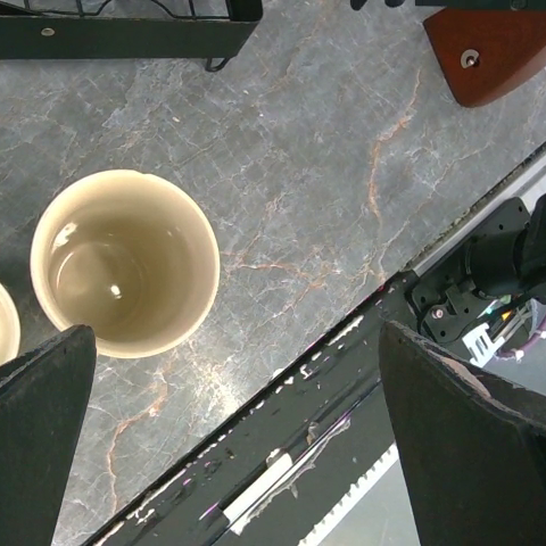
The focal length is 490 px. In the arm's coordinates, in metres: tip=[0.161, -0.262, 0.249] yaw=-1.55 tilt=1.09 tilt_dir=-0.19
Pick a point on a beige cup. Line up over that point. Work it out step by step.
Beige cup: at (123, 262)
Going straight down, the gripper lands at: (158, 344)
Error right in the picture ≈ 0.001 m
Error up in the picture ≈ 0.065 m
Picture right, in the arm's axes = (cos(yaw), sin(yaw)) = (cos(-1.55), sin(-1.55)) = (0.021, -1.000)
Picture up, in the arm's axes = (-sin(yaw), cos(yaw)) = (1.000, 0.021)
Move = error right × picture right + error up × picture up = 0.001 × (0.021, -1.000) + 0.065 × (1.000, 0.021) = (0.065, 0.000) m
Target = tip + move = (0.161, -0.262) + (0.065, 0.000) = (0.226, -0.262) m
Length of the move = √(0.065² + 0.000²) = 0.065 m
Lined up before moving (within 0.02 m)? 0.065 ≥ 0.02, so no
